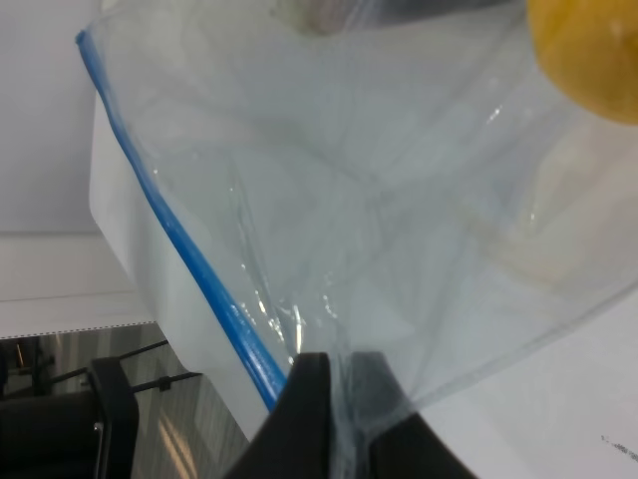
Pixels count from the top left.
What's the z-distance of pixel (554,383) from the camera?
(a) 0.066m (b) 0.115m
(b) 0.115m
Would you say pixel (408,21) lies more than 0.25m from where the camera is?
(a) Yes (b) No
(a) Yes
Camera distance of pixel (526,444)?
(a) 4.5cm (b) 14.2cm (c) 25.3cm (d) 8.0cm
(c) 25.3cm
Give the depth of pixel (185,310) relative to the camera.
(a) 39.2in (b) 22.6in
(b) 22.6in
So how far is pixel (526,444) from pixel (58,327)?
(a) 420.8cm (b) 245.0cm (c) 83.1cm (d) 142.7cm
(c) 83.1cm
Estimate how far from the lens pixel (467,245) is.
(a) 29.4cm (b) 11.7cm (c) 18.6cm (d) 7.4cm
(a) 29.4cm
